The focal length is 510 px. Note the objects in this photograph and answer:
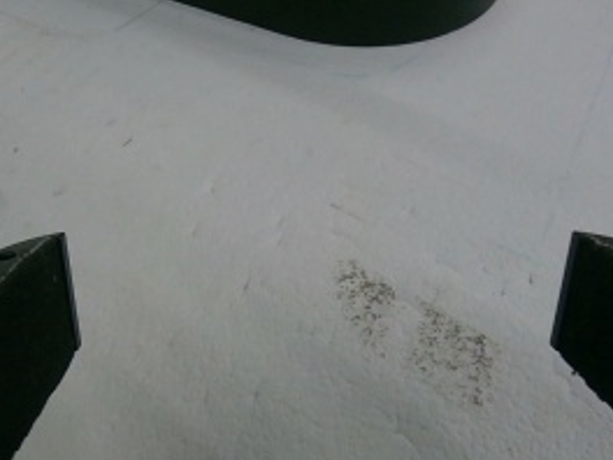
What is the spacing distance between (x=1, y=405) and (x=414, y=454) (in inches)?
3.88

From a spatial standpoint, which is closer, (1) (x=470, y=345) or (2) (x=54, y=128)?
(1) (x=470, y=345)

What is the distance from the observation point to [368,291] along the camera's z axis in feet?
0.511

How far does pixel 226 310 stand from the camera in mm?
150

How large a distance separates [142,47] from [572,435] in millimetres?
218

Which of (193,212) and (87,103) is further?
(87,103)

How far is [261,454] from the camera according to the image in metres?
0.126

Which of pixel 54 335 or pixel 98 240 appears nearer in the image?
pixel 54 335

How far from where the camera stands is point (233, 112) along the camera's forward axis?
0.662 ft

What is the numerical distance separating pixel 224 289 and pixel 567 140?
0.455 feet

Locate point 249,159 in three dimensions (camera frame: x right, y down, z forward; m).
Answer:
(-0.021, -0.026, 0.187)

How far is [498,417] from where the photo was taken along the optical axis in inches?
5.31

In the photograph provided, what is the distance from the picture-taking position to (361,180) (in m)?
0.182

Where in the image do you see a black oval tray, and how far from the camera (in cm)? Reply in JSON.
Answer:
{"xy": [326, 12], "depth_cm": 21.9}

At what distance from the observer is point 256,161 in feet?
0.611

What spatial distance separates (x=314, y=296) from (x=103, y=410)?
6.8 centimetres

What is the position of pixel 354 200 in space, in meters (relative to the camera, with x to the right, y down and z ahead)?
(0.016, -0.010, 0.176)

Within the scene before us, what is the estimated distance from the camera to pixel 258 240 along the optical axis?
165 mm
